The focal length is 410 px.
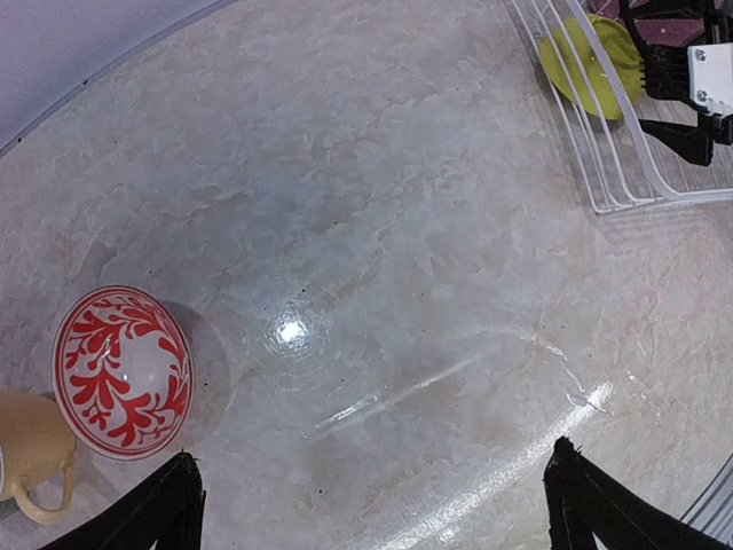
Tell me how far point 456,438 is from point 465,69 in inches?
12.70

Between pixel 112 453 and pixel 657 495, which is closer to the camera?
pixel 112 453

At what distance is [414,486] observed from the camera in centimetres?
27.2

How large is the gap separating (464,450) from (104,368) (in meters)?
0.28

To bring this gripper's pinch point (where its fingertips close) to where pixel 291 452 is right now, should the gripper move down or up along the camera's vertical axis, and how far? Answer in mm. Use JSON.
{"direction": "down", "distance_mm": 78}

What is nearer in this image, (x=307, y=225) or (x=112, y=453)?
(x=112, y=453)

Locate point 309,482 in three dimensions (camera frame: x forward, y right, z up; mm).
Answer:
(269, -42, -152)

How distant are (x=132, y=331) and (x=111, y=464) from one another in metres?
0.12

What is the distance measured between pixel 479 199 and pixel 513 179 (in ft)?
0.13

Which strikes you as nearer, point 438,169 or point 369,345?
point 369,345

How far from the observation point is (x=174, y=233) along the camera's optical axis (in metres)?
0.30

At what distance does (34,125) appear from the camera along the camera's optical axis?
0.33 m

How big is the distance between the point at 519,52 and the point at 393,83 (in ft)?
0.47

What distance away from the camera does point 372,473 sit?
273 mm

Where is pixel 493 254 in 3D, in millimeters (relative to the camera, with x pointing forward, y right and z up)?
(308, 98, 16)

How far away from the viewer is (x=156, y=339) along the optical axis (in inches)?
10.48

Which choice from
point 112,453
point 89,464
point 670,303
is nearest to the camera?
point 112,453

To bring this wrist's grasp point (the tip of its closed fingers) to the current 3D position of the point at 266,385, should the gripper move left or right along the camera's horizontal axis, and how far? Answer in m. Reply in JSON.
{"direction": "left", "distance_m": 0.075}

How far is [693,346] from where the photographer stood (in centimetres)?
30.2

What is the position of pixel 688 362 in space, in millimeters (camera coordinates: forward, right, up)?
(299, 310, -84)

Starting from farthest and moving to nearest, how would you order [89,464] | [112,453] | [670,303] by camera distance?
[670,303] → [89,464] → [112,453]

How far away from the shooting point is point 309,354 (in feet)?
0.94

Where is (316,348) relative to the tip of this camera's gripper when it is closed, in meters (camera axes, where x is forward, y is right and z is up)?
(0.194, -0.038, -0.002)

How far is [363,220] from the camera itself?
30.8cm

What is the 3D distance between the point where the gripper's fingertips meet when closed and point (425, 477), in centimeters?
20.9

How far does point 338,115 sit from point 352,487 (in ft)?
0.97

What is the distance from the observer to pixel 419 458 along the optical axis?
0.28 m
